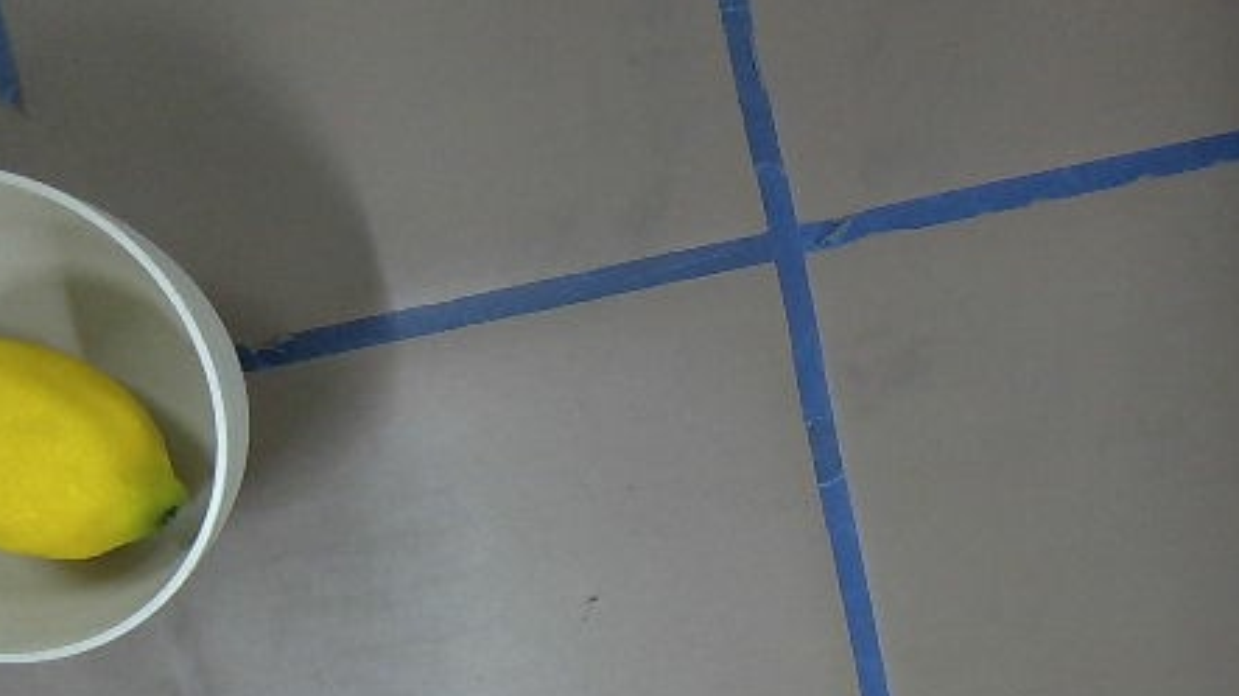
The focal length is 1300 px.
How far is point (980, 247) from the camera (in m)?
0.44
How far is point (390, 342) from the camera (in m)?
0.45
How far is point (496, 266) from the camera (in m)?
0.45
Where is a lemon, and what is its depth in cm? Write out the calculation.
Pixel: (18, 445)
Opposite edges: (36, 345), (36, 554)
Span in pixels = 554 - 345 = 209 px
Physical span ≈ 6.7 cm
Distance from the camera = focal length · physical span / span in pixels = 1300 · 6.7 / 209 = 41.7 cm
